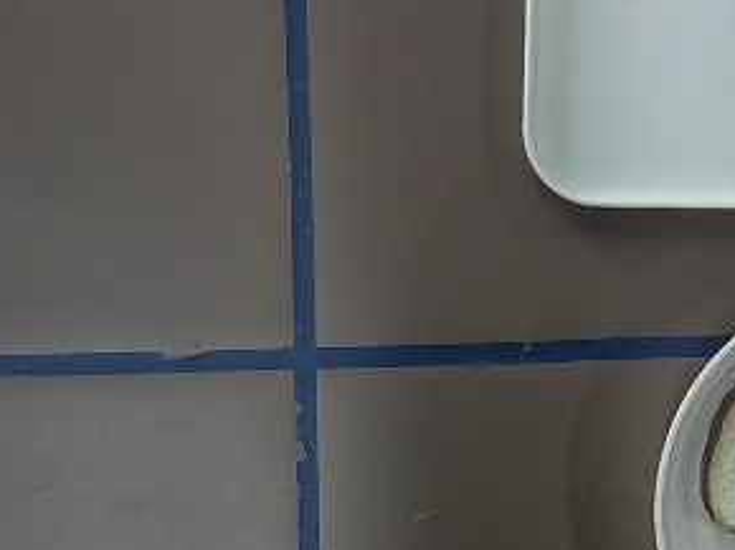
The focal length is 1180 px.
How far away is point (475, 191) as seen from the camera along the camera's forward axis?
534mm

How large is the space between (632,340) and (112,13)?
0.902ft

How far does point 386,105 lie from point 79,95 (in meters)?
0.136

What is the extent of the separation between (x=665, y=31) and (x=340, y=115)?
0.492ft

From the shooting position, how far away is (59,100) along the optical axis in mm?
531

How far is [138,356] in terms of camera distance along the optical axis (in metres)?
0.530

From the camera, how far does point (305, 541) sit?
1.744 feet

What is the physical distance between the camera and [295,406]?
0.532m

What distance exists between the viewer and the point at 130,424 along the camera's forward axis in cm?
53.0

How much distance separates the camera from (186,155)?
0.532m

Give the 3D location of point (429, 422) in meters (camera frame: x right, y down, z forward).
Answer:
(0.028, 0.067, 0.533)

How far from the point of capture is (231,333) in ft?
1.744

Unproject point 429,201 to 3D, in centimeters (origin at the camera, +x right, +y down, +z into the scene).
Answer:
(2.8, -3.3, 53.3)

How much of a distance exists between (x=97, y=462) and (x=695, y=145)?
306mm

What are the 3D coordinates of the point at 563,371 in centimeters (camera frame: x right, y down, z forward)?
(9.0, 4.4, 53.4)

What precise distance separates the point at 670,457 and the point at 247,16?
0.270m

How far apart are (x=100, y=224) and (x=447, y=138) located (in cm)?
16.0

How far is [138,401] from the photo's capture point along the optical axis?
1.740ft
